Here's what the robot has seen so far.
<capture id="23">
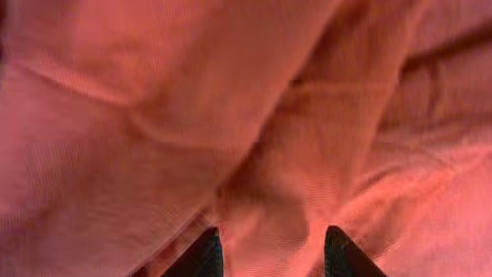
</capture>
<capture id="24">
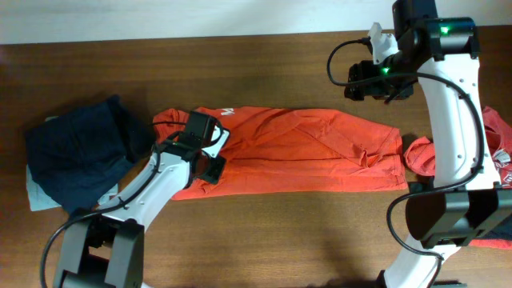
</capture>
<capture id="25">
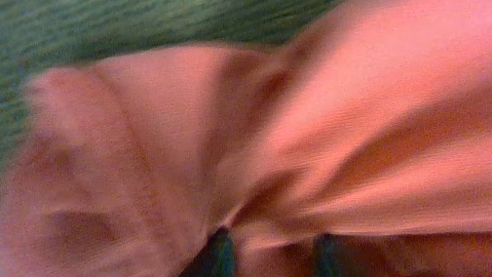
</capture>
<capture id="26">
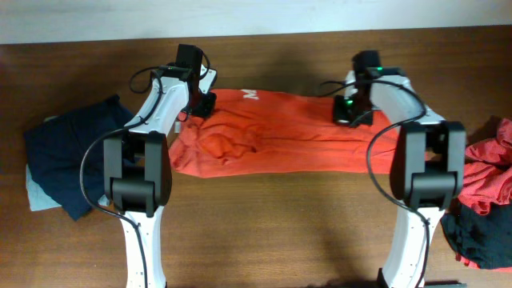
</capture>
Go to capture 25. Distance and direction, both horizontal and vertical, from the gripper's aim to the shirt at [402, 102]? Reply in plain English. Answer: Go 1.5 inches to the right and 1.6 inches up.
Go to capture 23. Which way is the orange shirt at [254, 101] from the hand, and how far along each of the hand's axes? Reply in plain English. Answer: Shift 0.3 inches to the left, 1.3 inches up and 1.3 inches forward.
